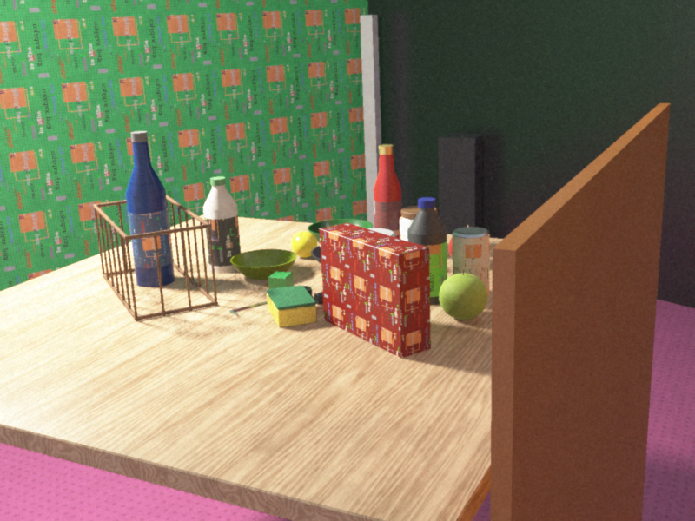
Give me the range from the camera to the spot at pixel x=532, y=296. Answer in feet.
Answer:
around 2.5 feet
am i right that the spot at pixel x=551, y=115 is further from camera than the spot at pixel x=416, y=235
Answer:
yes
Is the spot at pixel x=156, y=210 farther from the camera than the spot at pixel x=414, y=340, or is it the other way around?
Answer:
the spot at pixel x=156, y=210
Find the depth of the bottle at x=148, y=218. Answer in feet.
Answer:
around 5.2 feet
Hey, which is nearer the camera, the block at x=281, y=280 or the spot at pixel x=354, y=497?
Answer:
the spot at pixel x=354, y=497
